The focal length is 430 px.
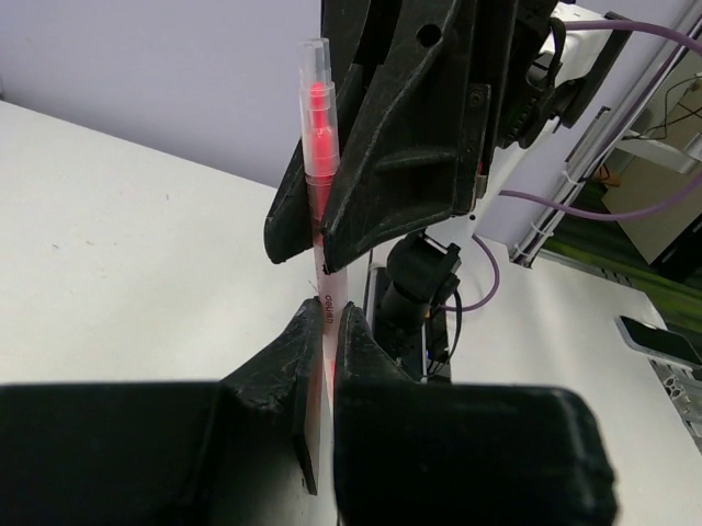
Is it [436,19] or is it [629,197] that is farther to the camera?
[629,197]

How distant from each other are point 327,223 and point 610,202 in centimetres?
405.7

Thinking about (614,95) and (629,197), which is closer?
(614,95)

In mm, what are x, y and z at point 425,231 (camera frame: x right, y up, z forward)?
(88, 42, 513)

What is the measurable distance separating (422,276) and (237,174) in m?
0.471

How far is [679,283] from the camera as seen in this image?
2.964 metres

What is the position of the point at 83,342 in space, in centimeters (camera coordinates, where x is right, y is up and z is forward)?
(-28.0, -7.9, 44.8)

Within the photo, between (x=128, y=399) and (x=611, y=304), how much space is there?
96.0cm

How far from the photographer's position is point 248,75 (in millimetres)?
704

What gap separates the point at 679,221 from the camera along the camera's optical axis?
9.597ft

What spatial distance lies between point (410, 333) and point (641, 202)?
3421mm

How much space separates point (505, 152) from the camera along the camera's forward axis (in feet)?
1.510

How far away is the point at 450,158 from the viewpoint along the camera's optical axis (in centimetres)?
16.2

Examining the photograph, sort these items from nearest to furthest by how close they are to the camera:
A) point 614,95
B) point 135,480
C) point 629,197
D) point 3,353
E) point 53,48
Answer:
point 135,480, point 3,353, point 614,95, point 53,48, point 629,197

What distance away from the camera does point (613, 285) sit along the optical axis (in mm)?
895

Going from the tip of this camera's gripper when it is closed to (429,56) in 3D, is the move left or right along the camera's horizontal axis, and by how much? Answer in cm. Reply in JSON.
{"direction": "right", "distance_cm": 3.0}

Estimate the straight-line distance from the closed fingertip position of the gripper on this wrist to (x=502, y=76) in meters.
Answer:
0.112

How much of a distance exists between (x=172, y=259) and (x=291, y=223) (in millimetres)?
507

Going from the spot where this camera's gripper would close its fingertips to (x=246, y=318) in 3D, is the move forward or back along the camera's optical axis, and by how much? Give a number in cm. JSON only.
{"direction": "forward", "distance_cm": 38.9}

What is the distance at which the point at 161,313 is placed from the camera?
1.655ft

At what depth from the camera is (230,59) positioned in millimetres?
692

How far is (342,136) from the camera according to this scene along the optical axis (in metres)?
0.134

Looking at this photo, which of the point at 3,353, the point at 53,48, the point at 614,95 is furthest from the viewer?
the point at 53,48

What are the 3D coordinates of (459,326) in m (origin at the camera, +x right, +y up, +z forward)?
(0.150, -0.082, 0.598)

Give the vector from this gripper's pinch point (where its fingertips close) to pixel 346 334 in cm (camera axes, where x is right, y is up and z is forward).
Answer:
(0.5, -0.1, -3.9)

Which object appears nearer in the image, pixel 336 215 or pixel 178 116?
pixel 336 215

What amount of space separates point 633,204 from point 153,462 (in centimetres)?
395.5
